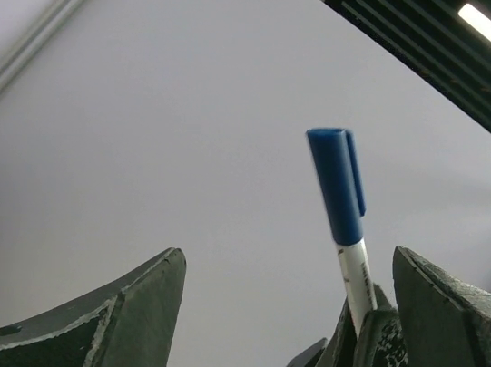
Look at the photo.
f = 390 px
Give the distance from the end effector fingertips to the small blue marker cap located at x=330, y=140.
About 51 mm straight-line.
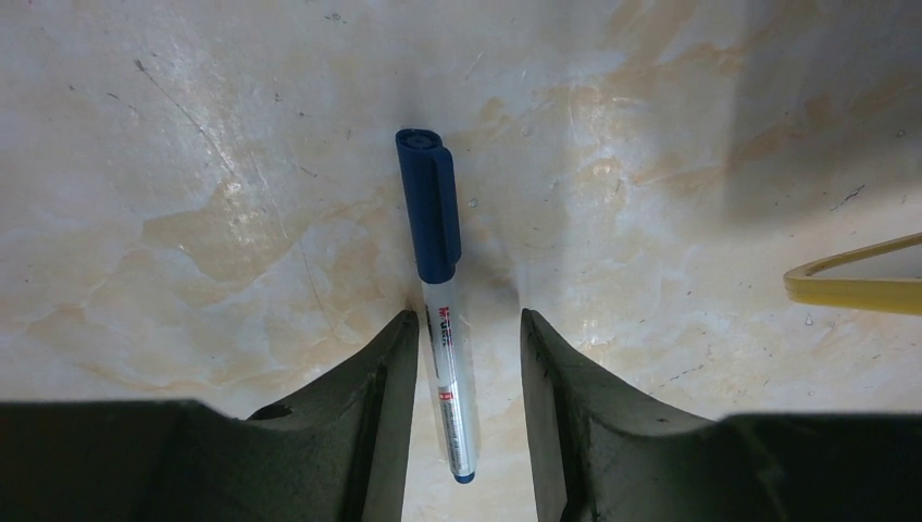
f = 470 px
Give the distance from the end effector fingertips to the blue cap located at x=427, y=165.
About 55 mm straight-line.
